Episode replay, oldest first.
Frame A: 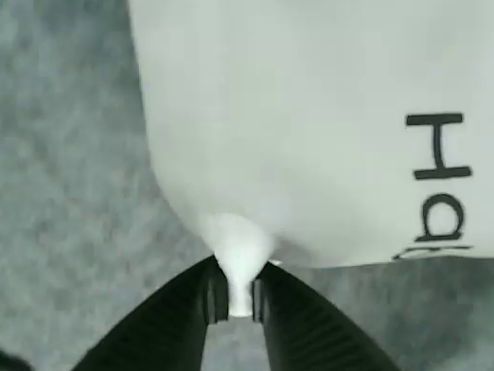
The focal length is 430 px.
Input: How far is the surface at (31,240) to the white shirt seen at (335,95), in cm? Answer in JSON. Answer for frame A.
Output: {"answer_cm": 11.4}
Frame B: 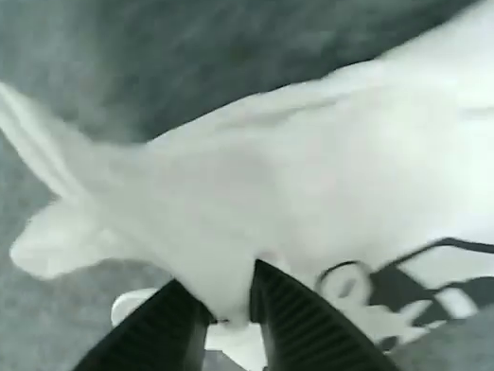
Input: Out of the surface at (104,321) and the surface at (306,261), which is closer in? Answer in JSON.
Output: {"answer": "surface at (306,261)"}
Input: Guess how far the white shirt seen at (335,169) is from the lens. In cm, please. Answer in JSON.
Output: {"answer_cm": 17.0}
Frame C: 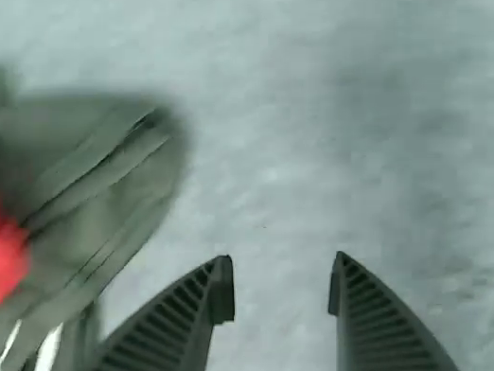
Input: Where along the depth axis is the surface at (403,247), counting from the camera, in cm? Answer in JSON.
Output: {"answer_cm": 25.3}
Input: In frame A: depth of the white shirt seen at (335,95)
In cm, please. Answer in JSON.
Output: {"answer_cm": 12.8}
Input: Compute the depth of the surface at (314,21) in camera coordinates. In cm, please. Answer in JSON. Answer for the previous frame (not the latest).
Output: {"answer_cm": 16.3}
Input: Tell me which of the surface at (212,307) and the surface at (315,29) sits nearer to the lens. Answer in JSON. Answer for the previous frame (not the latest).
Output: {"answer": "surface at (212,307)"}
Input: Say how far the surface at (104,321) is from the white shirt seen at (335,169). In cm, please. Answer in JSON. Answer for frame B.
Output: {"answer_cm": 14.0}
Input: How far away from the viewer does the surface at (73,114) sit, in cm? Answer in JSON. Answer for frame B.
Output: {"answer_cm": 17.9}
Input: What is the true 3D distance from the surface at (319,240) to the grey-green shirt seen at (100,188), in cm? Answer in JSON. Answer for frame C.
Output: {"answer_cm": 13.1}
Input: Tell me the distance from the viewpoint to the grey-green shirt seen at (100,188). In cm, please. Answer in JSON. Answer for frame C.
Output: {"answer_cm": 24.5}
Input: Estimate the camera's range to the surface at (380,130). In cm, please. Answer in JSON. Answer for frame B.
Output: {"answer_cm": 16.5}
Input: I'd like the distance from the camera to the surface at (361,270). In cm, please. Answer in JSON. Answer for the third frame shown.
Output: {"answer_cm": 11.9}
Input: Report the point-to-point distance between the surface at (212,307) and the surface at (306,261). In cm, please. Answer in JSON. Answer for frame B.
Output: {"answer_cm": 7.3}
